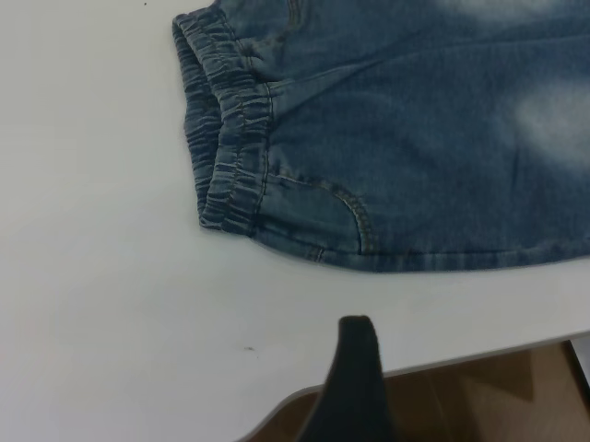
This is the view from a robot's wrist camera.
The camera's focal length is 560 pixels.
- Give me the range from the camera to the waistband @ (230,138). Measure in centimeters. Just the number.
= 45.1
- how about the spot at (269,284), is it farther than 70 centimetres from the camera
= no
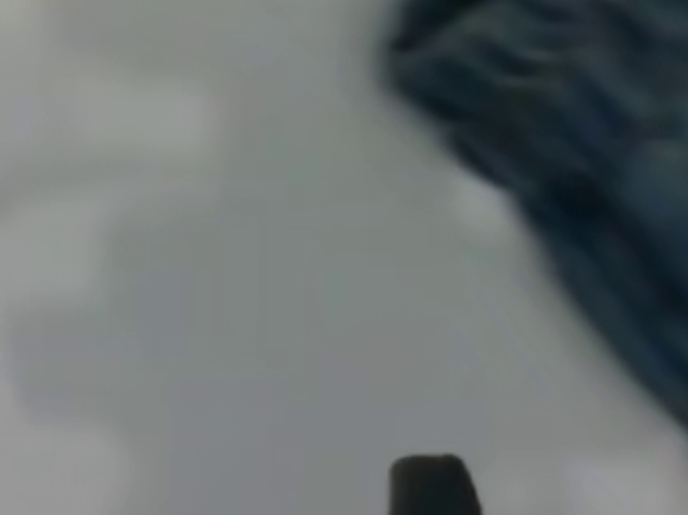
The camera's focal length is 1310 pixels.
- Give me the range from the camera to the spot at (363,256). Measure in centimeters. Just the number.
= 26.3
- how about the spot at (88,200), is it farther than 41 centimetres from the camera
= no
